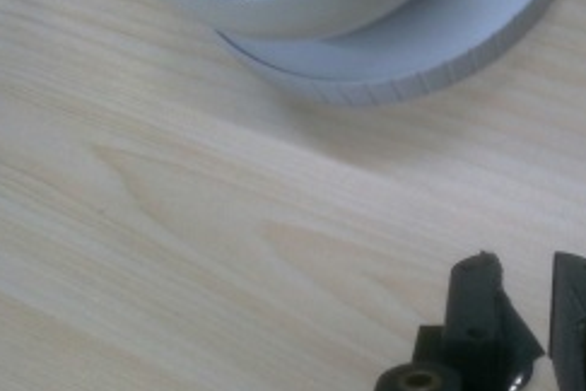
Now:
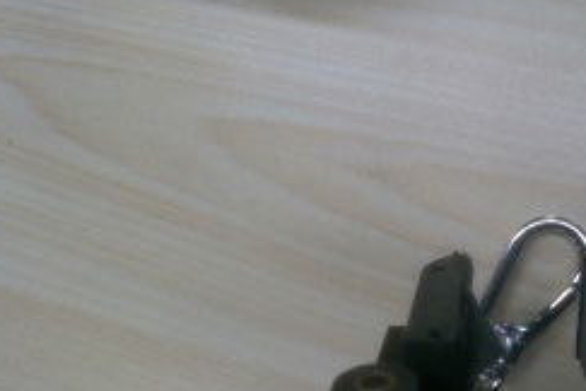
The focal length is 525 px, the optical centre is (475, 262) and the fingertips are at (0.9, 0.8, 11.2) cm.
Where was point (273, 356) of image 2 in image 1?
out of view
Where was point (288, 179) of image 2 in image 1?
[316, 275]
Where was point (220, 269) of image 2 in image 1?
[249, 334]
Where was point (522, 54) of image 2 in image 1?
[499, 215]
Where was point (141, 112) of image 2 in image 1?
[212, 207]
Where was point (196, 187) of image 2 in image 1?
[243, 269]
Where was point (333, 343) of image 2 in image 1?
out of view
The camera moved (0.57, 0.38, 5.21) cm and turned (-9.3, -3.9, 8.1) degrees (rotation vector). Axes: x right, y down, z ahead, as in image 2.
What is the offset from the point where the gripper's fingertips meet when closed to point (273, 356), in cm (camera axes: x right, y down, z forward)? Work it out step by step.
Same point in image 1: out of view, so can't triangulate
Depth by eye ≈ 15.1 cm
Right of the camera = (x - centre x) · depth / focal length = (273 - 475) · 15.1 / 525 = -5.8 cm
Down from the camera = (y - centre y) · depth / focal length = (356 - 262) · 15.1 / 525 = 2.7 cm
From the fingertips = (right, down, depth) - fingertips = (-5.8, 2.7, 15.1) - (0.9, 0.8, 11.2) = (-6.7, 1.9, 3.9) cm
Between the fingers? no
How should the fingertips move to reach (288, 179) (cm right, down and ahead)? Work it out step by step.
Same point in image 1: (316, 275)
Lens distortion: small
With the camera's turn undone = (316, 275) rotated by (9.3, 3.9, -8.1) degrees = (351, 210)
Shift in x = 351 - 288 = 63 px
Pixels from centre = 351 - 475 = -124 px
Depth = (focal length · move right - pixels from centre · move ahead) / shift = (525 · 0.57 - (-124) · 5.21) / 63 = (299.25 - (-646.04)) / 63 = 945.29 / 63 = 15.0 cm
Right of the camera = (x - centre x) · depth / focal length = (288 - 475) · 15.0 / 525 = -5.3 cm
Down from the camera = (y - centre y) · depth / focal length = (179 - 262) · 15.0 / 525 = -2.4 cm
From the fingertips = (right, down, depth) - fingertips = (-5.3, -2.4, 15.0) - (0.9, 0.8, 11.2) = (-6.2, -3.2, 3.8) cm
Between the fingers? no
